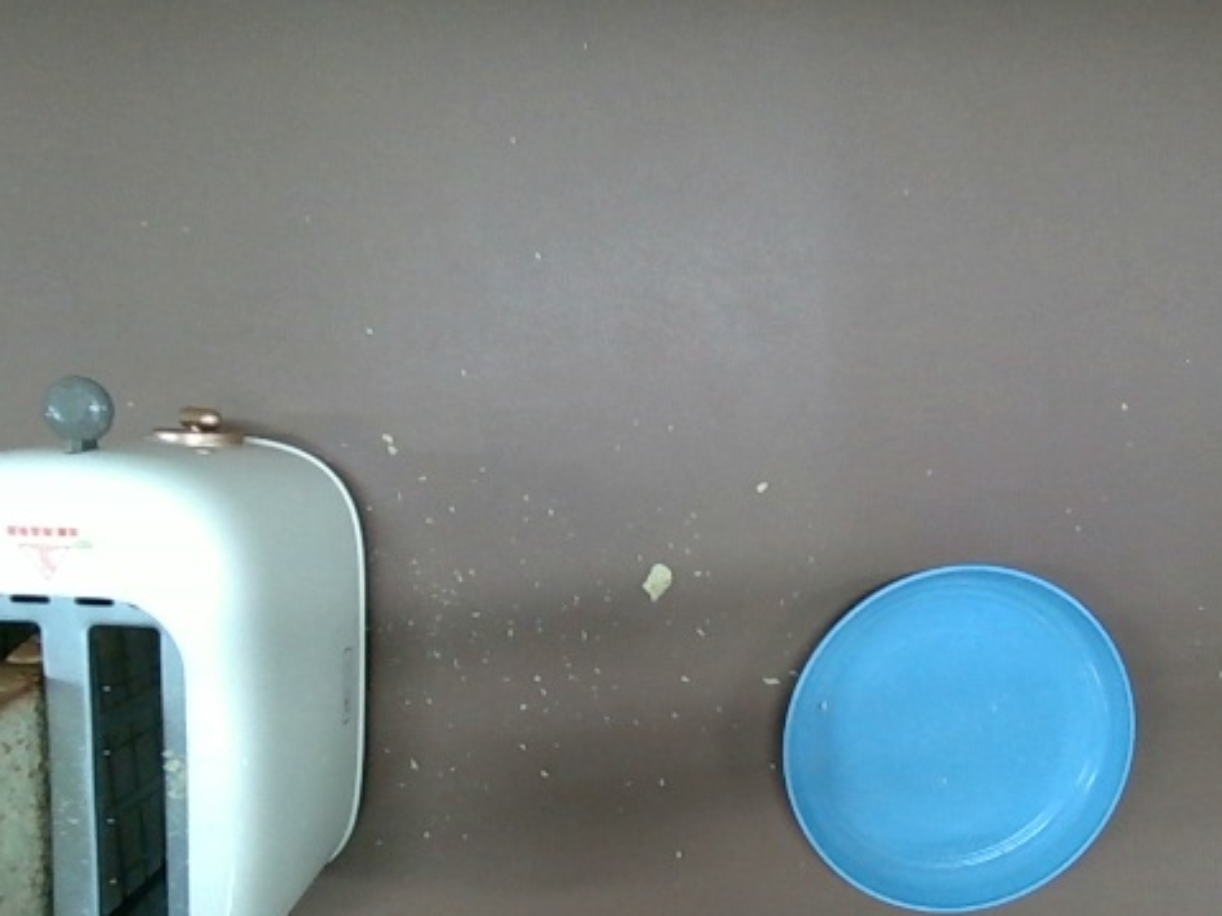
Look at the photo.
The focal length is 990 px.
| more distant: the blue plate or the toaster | The blue plate |
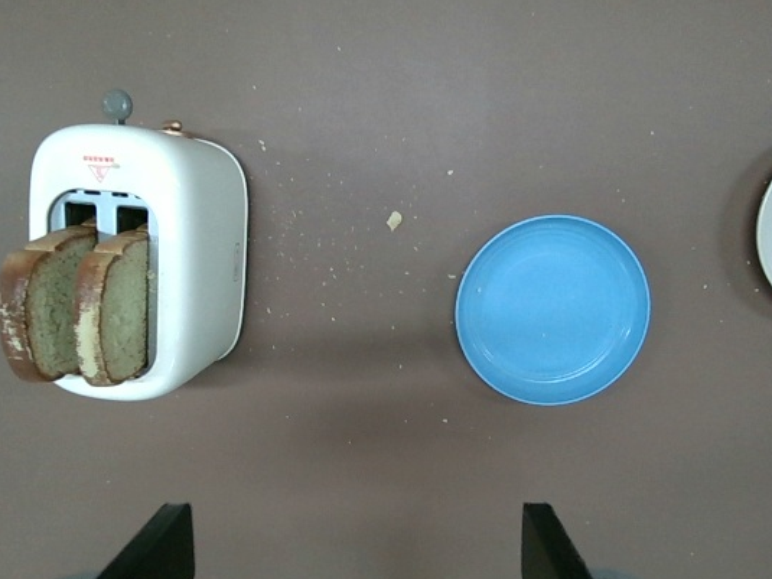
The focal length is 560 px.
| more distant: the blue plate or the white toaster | The blue plate |
